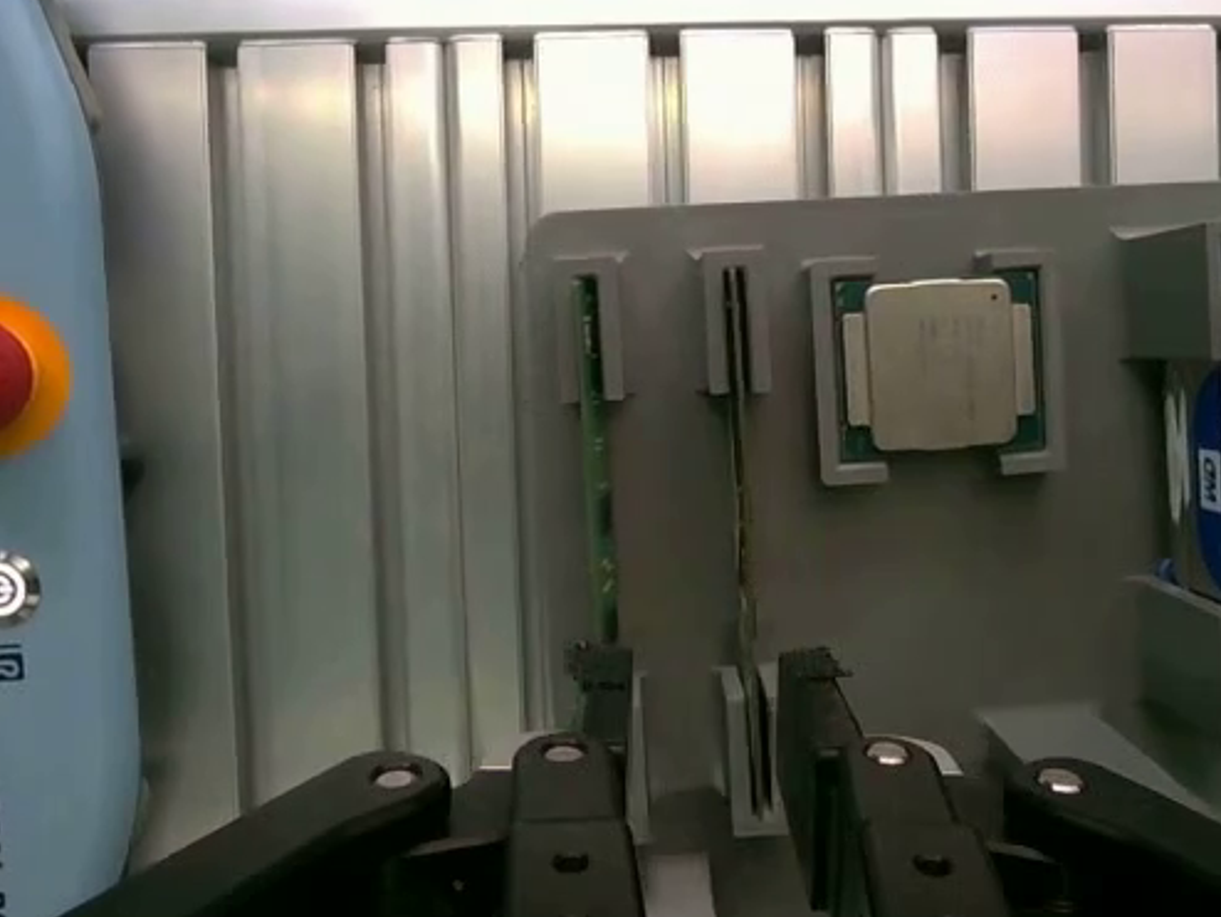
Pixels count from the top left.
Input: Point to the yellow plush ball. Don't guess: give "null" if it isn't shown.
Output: null
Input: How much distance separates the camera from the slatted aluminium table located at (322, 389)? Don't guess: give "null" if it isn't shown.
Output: 26.3 cm
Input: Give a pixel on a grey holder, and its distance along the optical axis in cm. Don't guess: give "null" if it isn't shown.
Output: (671, 297), 25.9 cm
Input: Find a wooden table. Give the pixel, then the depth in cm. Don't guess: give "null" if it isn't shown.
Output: null
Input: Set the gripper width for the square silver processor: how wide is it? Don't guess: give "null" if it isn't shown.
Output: 3.8 cm
